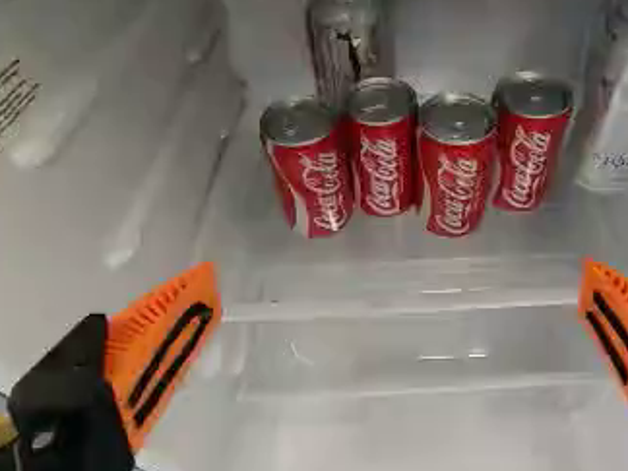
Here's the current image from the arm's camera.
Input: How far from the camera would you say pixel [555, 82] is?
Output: I'd estimate 29.9 centimetres.
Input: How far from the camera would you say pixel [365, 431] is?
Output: I'd estimate 60.7 centimetres.
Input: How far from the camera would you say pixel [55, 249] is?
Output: I'd estimate 25.2 centimetres.
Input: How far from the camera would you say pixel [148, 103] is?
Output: I'd estimate 33.1 centimetres.
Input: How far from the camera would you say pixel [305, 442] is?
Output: I'd estimate 61.1 centimetres.
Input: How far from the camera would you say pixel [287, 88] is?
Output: I'd estimate 49.5 centimetres.
